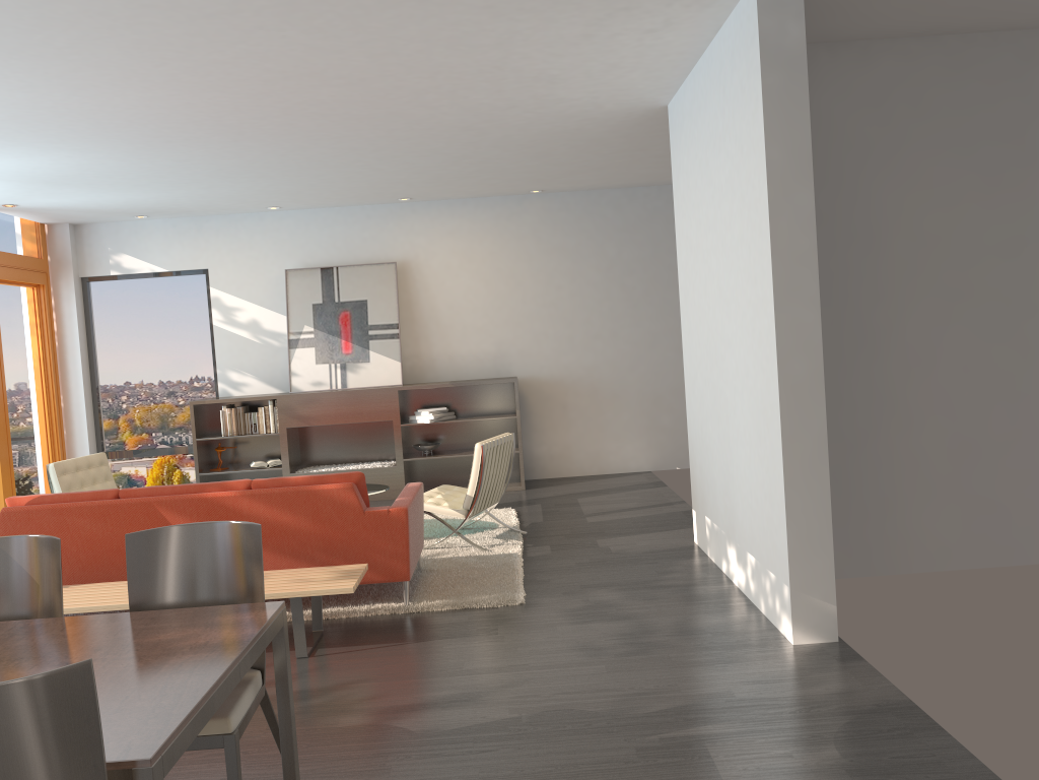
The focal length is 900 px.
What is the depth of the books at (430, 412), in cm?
950.1
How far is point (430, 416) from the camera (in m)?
9.484
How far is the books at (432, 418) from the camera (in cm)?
950.4
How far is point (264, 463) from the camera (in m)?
9.467
